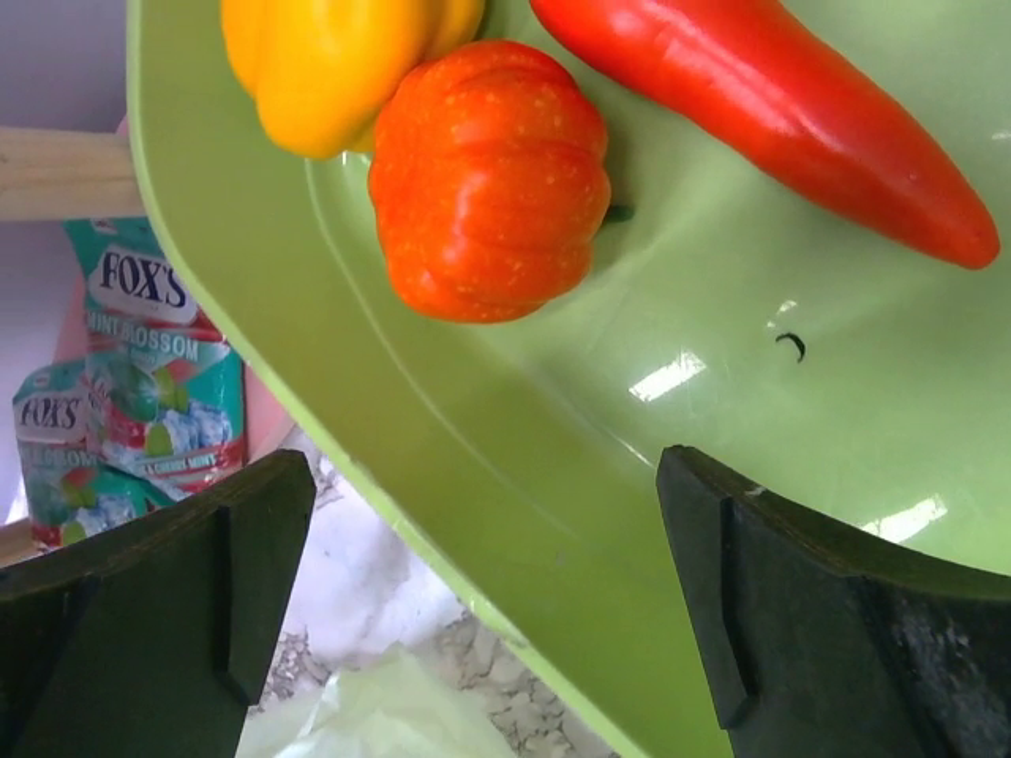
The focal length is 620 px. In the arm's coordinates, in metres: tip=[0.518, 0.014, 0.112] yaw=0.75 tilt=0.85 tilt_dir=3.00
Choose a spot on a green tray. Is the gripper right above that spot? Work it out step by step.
Green tray: at (634, 363)
Where the gripper would land: (638, 385)
Offset right in the picture ≈ -0.002 m
Offset up in the picture ≈ 0.008 m
Picture right, in the arm's axes = (cos(yaw), sin(yaw)) = (cos(0.75), sin(0.75)) = (0.732, 0.682)
Picture up, in the arm's axes = (-sin(yaw), cos(yaw)) = (-0.682, 0.732)
Move = offset right × picture right + offset up × picture up = -0.002 × (0.732, 0.682) + 0.008 × (-0.682, 0.732) = (-0.007, 0.004) m
New position = tip + move = (0.518, 0.014) + (-0.007, 0.004) = (0.511, 0.018) m
Length of the move = √((-0.007)² + 0.004²) = 0.008 m
Lined up (within 0.02 m)? 0.008 < 0.02, so yes
